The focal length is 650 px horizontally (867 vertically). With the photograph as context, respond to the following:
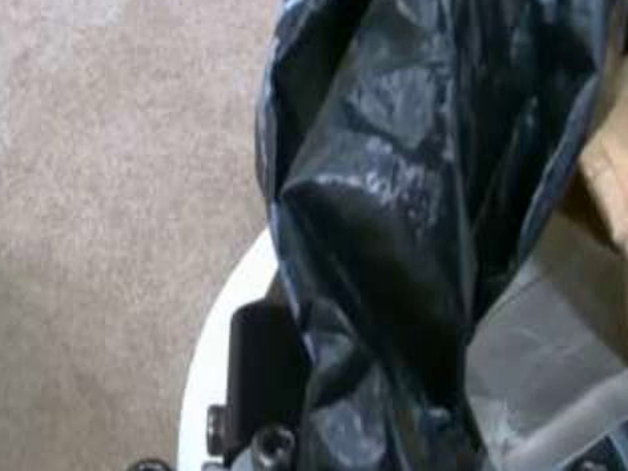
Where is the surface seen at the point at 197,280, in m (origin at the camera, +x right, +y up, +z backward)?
(-0.118, -0.033, -0.647)

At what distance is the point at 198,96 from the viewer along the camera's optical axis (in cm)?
79.4

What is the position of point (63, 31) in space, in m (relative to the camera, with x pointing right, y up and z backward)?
(-0.307, 0.187, -0.786)

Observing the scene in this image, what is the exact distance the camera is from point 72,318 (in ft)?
1.913

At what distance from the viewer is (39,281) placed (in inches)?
23.34

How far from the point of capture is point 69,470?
50.8cm

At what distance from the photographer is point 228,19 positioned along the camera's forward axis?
89.4 cm

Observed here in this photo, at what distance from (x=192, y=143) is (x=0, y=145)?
0.205 meters

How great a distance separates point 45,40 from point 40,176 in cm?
17.3

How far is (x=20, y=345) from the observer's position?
1.815ft

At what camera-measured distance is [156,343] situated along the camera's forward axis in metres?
0.594

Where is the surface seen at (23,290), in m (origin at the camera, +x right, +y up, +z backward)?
(-0.270, -0.038, -0.583)

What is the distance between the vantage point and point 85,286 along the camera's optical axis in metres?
0.604

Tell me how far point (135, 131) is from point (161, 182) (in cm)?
6.5

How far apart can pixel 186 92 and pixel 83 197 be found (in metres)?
0.185

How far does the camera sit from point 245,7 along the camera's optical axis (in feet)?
3.005
